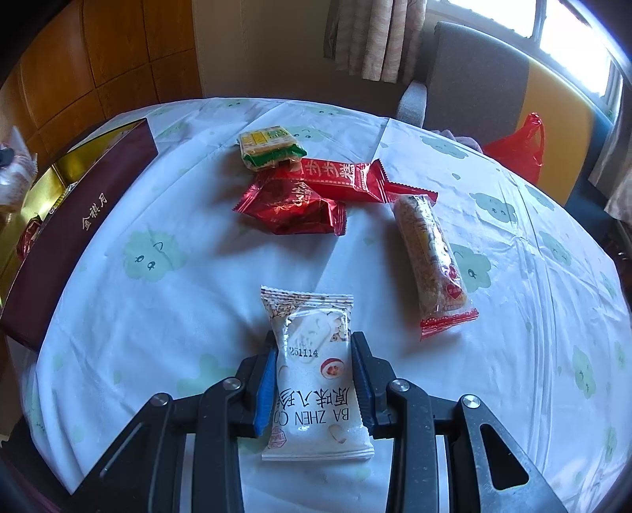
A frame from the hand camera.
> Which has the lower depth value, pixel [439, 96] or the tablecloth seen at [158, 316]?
tablecloth seen at [158, 316]
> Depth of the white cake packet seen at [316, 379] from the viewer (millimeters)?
99
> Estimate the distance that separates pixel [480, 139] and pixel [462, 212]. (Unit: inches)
32.2
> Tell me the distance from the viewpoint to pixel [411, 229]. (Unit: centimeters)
15.0
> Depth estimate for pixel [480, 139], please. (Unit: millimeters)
654
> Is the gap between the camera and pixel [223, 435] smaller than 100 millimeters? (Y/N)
Y.
